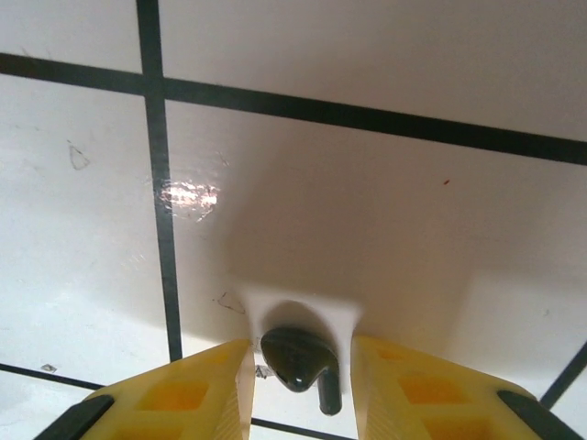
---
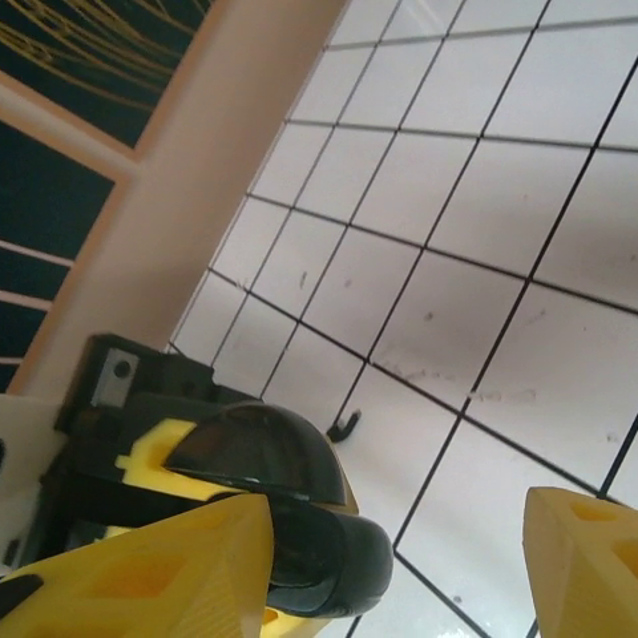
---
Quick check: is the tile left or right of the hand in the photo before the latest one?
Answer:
left
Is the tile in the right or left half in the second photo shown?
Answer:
right
